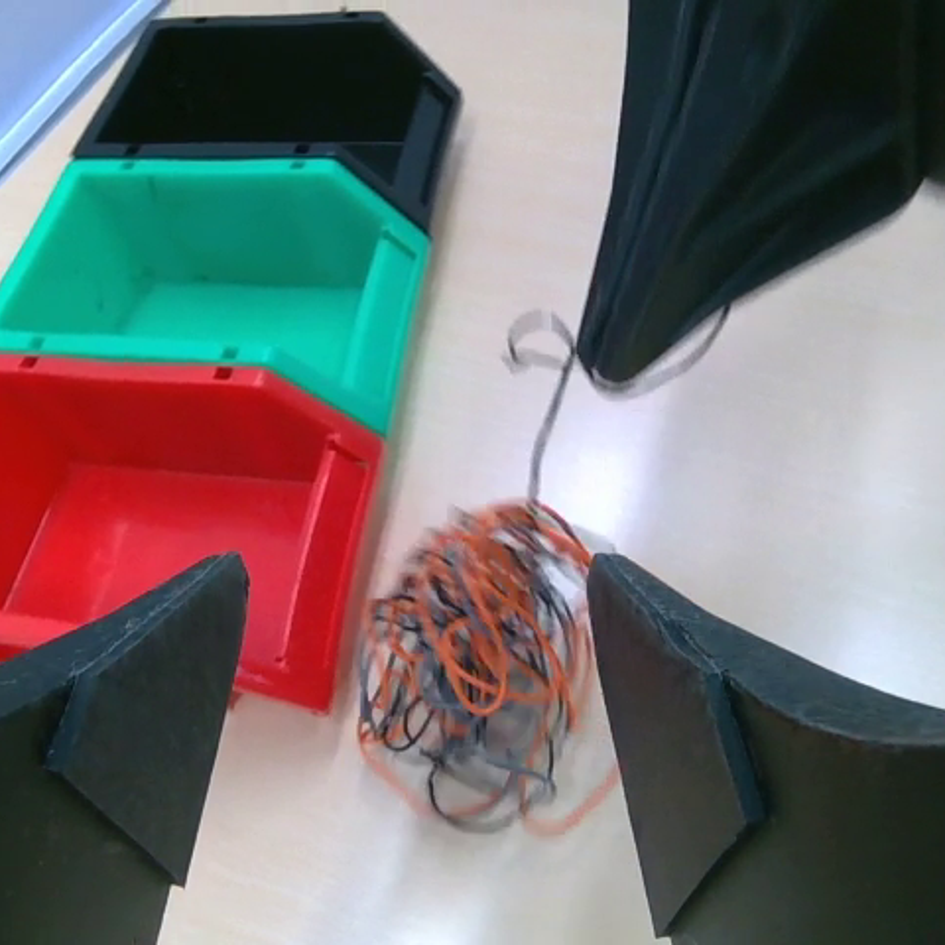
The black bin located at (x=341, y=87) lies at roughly 45.1cm from the camera.
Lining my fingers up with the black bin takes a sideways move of 5.4cm left.
